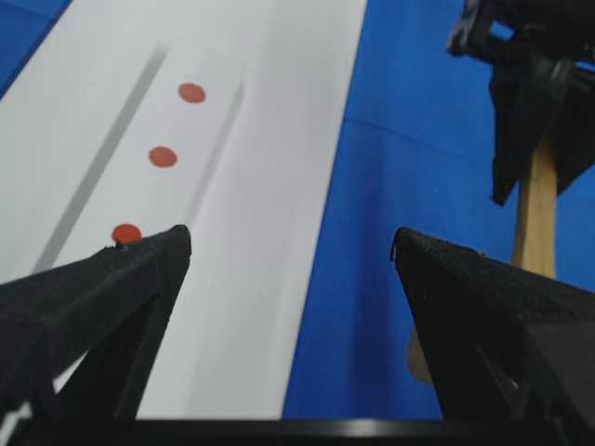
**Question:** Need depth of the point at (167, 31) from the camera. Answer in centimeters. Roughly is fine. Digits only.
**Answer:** 43

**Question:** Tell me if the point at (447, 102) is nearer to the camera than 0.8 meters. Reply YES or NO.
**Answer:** YES

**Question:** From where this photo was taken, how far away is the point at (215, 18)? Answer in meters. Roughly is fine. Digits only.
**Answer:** 0.45

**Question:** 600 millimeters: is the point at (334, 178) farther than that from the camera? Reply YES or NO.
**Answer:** NO

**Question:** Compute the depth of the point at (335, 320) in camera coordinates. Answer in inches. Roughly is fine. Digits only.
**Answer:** 13

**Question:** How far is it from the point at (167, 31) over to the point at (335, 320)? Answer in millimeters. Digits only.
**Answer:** 244

